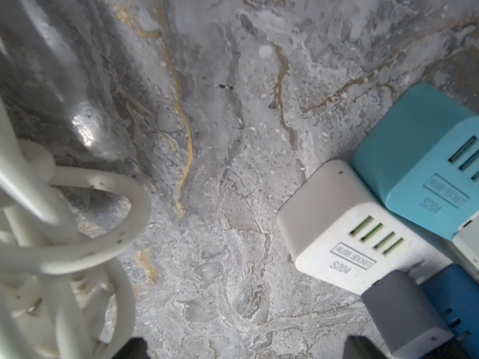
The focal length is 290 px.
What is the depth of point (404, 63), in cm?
12.7
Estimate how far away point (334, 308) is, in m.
0.247
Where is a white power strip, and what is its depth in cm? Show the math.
Pixel: (347, 241)
Edges: (328, 282), (386, 209)
Size in pixels = sqrt((386 - 328)**2 + (282 - 209)**2) = 93 px
Physical size ~ 4.9 cm
Distance from the camera = focal length * physical size / size in pixels = 290 * 4.9 / 93 = 15.3 cm
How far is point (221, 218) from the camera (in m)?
0.157
